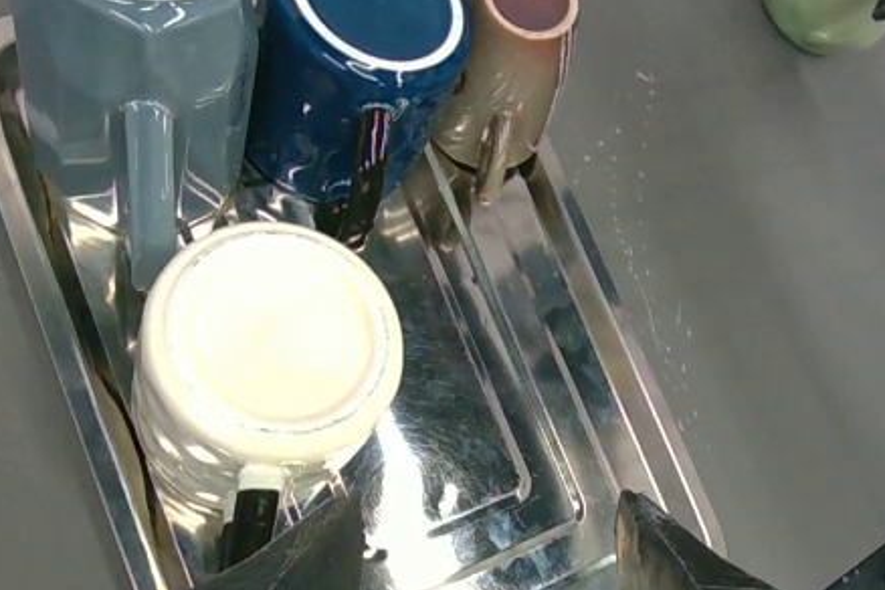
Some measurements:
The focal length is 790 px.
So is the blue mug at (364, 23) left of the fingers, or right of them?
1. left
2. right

1. left

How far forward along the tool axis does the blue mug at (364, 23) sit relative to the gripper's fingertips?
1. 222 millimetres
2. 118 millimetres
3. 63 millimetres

1. 222 millimetres

